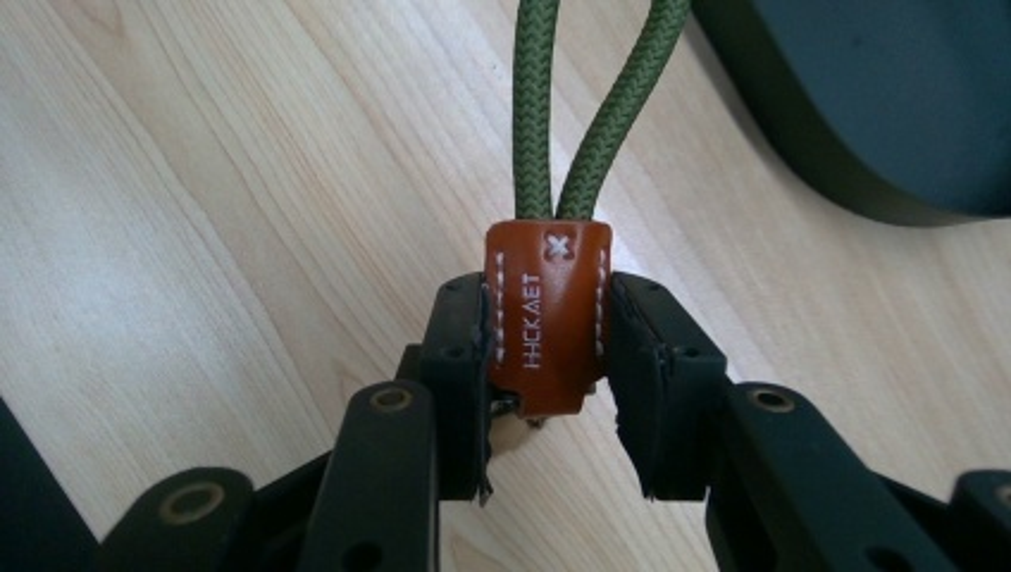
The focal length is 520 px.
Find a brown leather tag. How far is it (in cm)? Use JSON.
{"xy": [544, 256], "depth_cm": 9.0}
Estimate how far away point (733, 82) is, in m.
0.195
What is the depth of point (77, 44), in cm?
18.0
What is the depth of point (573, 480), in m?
0.188
